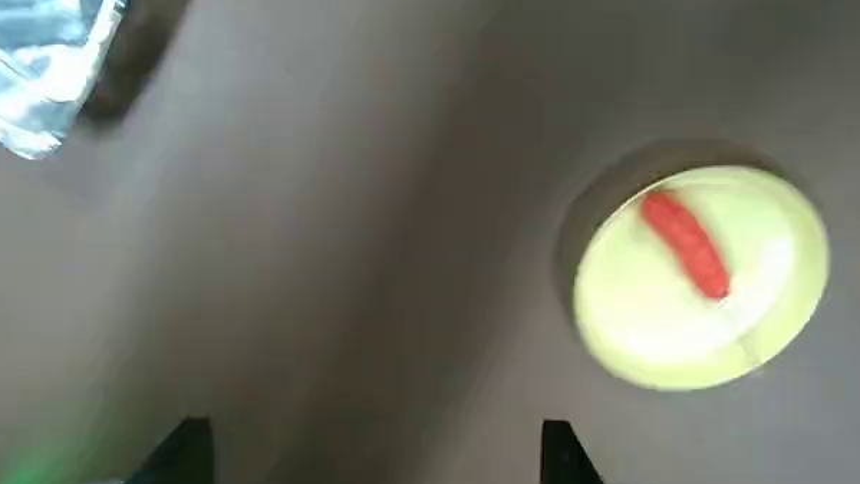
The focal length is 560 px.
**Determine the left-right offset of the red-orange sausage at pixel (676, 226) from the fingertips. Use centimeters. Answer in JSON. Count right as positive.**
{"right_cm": 19.4}

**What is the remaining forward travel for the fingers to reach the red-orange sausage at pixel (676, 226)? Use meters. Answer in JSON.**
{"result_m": 0.249}

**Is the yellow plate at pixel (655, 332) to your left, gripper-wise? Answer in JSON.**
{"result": false}

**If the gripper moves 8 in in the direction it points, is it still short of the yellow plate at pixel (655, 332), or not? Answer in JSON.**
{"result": true}

